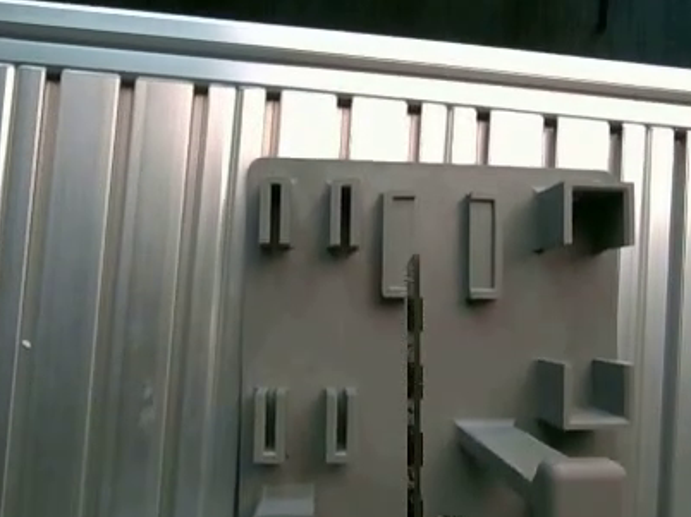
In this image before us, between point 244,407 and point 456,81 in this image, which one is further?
point 456,81

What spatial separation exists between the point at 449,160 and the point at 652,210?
12.2cm

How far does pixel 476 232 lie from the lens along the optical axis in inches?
14.36

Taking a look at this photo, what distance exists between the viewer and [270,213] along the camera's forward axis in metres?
0.347

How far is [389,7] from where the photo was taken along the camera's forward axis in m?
1.203

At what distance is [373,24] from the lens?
119.8 cm

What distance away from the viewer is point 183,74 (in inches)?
14.83

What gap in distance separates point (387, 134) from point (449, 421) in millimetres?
162

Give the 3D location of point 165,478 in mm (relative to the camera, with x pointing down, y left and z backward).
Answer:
(116, 95, -359)

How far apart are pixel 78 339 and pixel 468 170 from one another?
0.749 feet

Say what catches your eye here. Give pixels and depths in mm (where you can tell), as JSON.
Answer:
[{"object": "stick", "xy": [415, 370]}, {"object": "tray", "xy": [324, 318], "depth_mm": 366}]

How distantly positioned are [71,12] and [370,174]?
7.21 inches

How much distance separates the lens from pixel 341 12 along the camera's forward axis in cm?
119.5

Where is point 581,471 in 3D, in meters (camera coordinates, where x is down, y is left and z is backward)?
(0.074, -0.082, -0.232)

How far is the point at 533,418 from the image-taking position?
367 mm

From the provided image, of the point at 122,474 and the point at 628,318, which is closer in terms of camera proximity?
the point at 122,474

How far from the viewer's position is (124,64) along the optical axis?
14.76 inches
